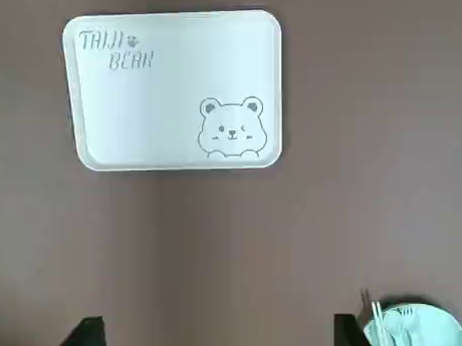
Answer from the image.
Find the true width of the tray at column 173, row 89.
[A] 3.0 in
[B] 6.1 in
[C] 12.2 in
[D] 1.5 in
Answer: [C]
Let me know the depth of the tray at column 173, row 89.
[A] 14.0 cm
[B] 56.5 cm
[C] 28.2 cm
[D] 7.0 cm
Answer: [B]
